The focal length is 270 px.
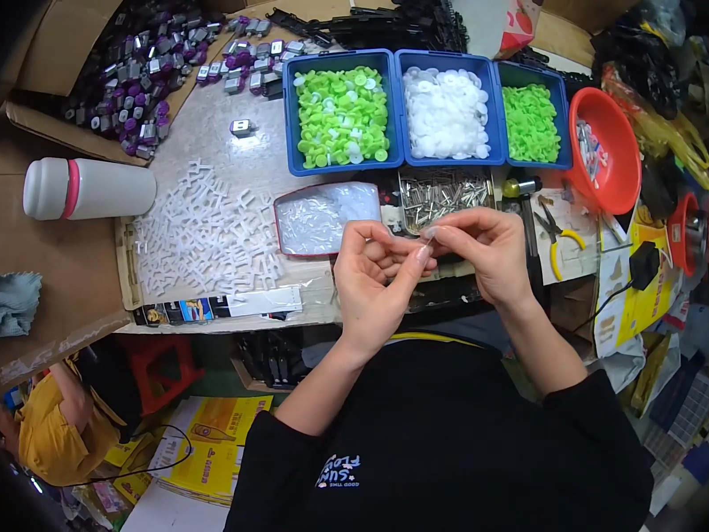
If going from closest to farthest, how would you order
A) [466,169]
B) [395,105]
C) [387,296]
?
[387,296] < [395,105] < [466,169]

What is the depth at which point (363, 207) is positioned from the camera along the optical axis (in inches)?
11.87

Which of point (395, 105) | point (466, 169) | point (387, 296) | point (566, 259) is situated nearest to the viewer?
point (387, 296)

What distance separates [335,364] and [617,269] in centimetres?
50.7

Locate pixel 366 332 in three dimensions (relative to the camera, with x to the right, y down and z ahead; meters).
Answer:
(0.010, 0.056, 0.224)

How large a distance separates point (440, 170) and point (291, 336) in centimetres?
51.4

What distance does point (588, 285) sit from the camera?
0.41 metres

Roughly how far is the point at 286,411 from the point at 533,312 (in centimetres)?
29.2

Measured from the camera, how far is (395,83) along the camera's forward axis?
23.9cm

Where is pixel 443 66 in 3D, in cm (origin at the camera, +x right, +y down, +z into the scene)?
(10.1, -23.6, 24.4)

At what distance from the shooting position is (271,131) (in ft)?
1.00

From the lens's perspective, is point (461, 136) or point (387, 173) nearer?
point (461, 136)

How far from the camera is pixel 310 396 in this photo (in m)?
0.27

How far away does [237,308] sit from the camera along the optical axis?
13.09 inches

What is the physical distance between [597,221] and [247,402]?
4.496 feet

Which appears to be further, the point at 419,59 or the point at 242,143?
the point at 242,143

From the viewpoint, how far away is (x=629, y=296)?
326mm

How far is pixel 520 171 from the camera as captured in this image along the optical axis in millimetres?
309

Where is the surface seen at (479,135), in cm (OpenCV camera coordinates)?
(14.6, -15.4, 26.9)

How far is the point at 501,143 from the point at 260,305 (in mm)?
355

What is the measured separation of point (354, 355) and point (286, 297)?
0.14 meters

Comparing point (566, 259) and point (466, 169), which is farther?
point (566, 259)

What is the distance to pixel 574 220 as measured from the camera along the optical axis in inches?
12.52
